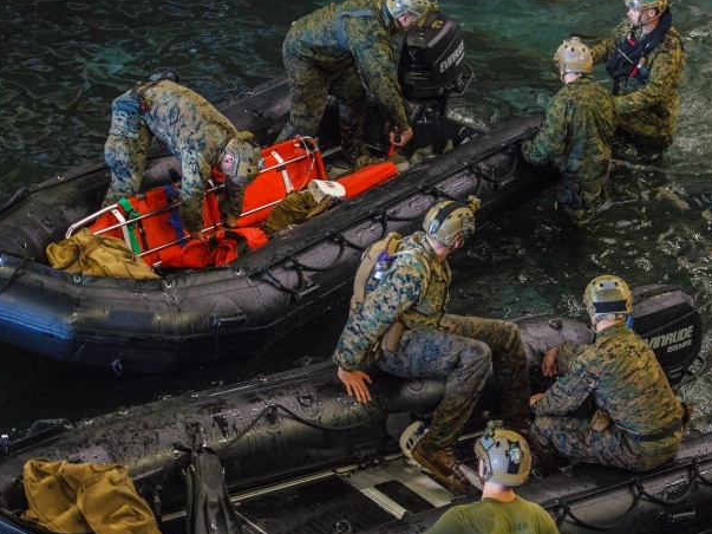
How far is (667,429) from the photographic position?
5.30 meters

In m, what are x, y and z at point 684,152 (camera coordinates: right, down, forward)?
(2.33, -0.81, 8.68)

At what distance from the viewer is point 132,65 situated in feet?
30.4

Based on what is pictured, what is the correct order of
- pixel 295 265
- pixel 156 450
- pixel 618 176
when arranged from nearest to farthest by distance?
pixel 156 450
pixel 295 265
pixel 618 176

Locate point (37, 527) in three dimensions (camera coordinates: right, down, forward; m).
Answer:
(-1.21, 0.99, 4.71)

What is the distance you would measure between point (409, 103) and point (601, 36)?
299 cm

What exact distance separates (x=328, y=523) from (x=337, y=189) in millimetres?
2401

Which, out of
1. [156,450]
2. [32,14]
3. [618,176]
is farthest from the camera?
[32,14]

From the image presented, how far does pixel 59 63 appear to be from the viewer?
9.26 meters

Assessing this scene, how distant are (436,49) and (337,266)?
5.94 feet

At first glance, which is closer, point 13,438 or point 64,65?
point 13,438

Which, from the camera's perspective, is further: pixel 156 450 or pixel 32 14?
pixel 32 14

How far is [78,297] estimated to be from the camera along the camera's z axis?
19.7ft

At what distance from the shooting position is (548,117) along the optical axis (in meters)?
7.48

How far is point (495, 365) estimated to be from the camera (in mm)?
5840

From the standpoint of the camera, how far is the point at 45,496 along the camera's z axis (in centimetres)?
483

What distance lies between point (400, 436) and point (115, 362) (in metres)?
1.49

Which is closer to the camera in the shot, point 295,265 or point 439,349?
point 439,349

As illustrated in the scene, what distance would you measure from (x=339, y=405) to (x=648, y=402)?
1.38 meters

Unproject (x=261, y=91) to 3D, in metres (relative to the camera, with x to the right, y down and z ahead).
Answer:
(-0.61, -1.13, 7.99)

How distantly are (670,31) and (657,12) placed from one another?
0.77 feet

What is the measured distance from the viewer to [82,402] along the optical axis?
6.27 meters

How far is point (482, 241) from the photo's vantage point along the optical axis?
7724 mm
